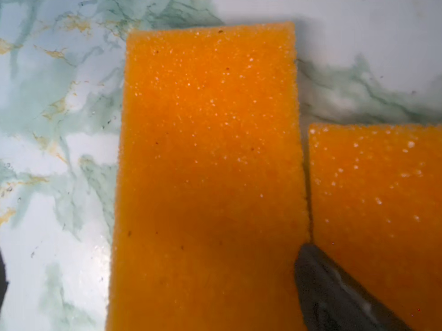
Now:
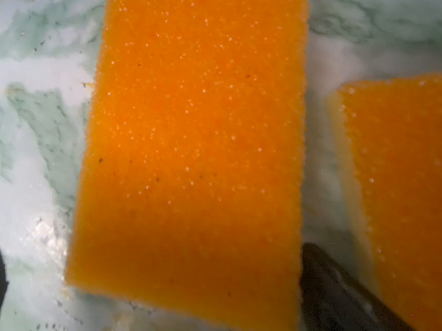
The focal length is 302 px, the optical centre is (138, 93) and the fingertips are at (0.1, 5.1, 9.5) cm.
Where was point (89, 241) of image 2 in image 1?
[125, 311]
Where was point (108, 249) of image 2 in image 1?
[143, 317]
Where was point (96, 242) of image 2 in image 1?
[132, 311]
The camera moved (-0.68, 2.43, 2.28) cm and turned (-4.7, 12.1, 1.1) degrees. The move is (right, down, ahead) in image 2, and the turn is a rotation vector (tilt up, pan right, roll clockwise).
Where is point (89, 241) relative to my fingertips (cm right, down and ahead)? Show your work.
In image 1: (125, 311)
Lens distortion: small, but non-square pixels can throw off triangulation
Estimated depth: about 9.8 cm
Right of the camera: about -1.6 cm
Down from the camera: about 4.5 cm
Offset = (right, down, depth) - fingertips = (-1.6, 4.5, 9.8) - (0.1, 5.1, 9.5) = (-1.7, -0.6, 0.3) cm
Would the fingertips close on that exact spot? maybe
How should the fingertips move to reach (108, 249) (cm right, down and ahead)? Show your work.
In image 1: (143, 317)
Lens distortion: small, but non-square pixels can throw off triangulation
Estimated depth: about 9.7 cm
Right of the camera: about -1.0 cm
Down from the camera: about 4.7 cm
Offset = (right, down, depth) - fingertips = (-1.0, 4.7, 9.7) - (0.1, 5.1, 9.5) = (-1.1, -0.4, 0.2) cm
Would the fingertips close on that exact spot? yes
